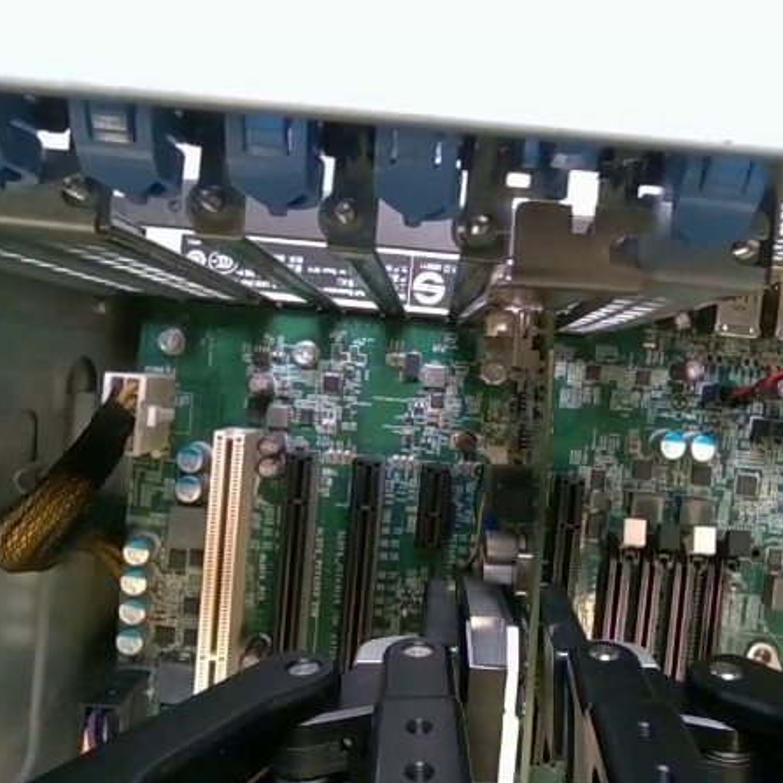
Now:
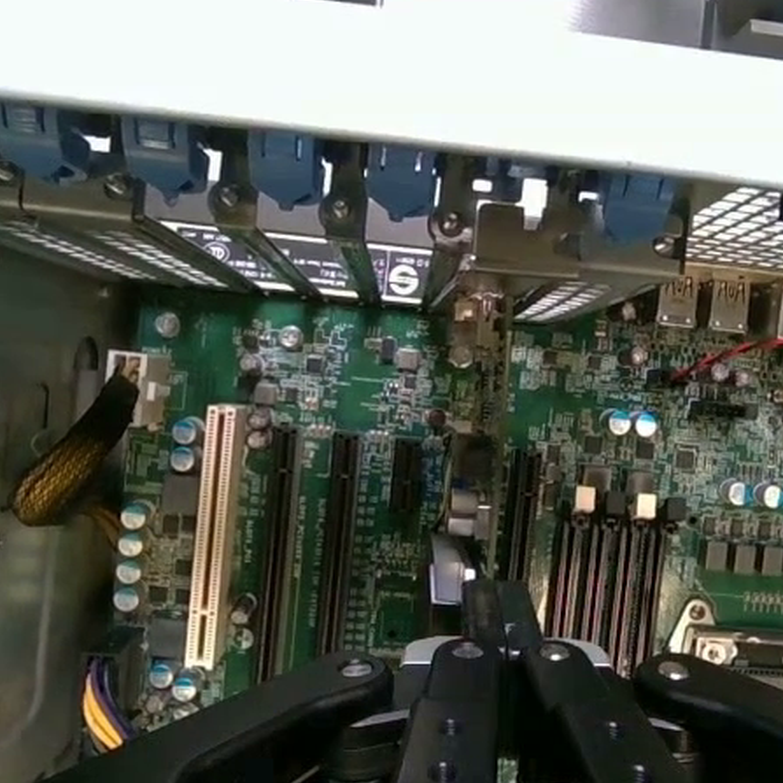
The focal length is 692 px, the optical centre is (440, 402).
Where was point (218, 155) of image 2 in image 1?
[196, 150]
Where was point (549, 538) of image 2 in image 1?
[593, 573]
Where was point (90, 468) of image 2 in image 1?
[74, 511]
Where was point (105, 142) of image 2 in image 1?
[62, 138]
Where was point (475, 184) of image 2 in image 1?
[510, 179]
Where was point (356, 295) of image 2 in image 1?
[376, 306]
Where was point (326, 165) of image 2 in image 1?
[327, 160]
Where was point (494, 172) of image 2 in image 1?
[533, 164]
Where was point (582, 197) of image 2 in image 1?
[642, 192]
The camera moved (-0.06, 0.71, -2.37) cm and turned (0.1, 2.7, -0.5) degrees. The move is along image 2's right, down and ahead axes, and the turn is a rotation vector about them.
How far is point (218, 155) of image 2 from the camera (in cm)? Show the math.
Match in image 1: (196, 150)
Lens distortion: small
With the camera's turn undone = (196, 150) rotated by (-0.1, -2.7, 0.5) degrees = (161, 145)
Shift in x = 161 - 218 = -57 px
Pixels from centre = 161 - 440 = -279 px
Depth = (focal length * move right - pixels from centre * move ahead) / shift = (692 * (-0.06) - (-279) * (-2.37)) / (-57) = (-41.52 - 661.23) / (-57) = -702.75 / (-57) = 12.3 cm
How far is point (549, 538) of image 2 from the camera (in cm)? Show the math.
Match in image 1: (593, 573)
Lens distortion: small
With the camera's turn undone = (593, 573) rotated by (-0.1, -2.7, 0.5) degrees = (558, 574)
Shift in y = 574 - 538 = 36 px
Pixels from centre = 574 - 402 = 172 px
Depth = (focal length * move down - pixels from centre * move ahead) / shift = (692 * 0.71 - 172 * (-2.37)) / 36 = (491.32 - (-407.64)) / 36 = 898.96 / 36 = 25.0 cm
